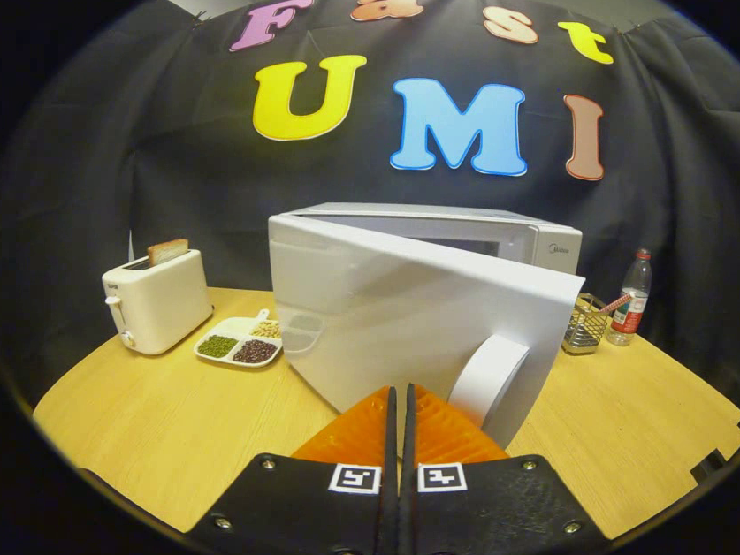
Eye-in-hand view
Distance of the upright plastic bottle at pixel (634, 308) from camera < 16 cm?
a) No
b) Yes
a
What's the z-distance of the divided white plate at pixel (240, 340) from the camera?
a) 45.1 cm
b) 26.0 cm
a
Estimate the depth separation of the surface at (238, 164) relative to the white microwave at pixel (443, 237).
a) 16.6 cm
b) 31.8 cm
b
Where along the depth axis is the surface at (259, 464), counting from the camera?
a) 3.5 cm
b) 12.6 cm
c) 6.6 cm
c
Camera-to-surface at (186, 379) range?
a) 59.3 cm
b) 34.4 cm
c) 102.5 cm
b
Compare the depth of the surface at (179, 296) and the surface at (384, 342); which is closer to the camera?
a) the surface at (384, 342)
b) the surface at (179, 296)
a
From the white microwave at pixel (443, 237), how far is the surface at (186, 379)?
a) 79.7 cm
b) 42.7 cm
b
Need depth of the surface at (425, 408) from the camera.
a) 24.9 cm
b) 5.6 cm
c) 2.6 cm
d) 11.8 cm
d
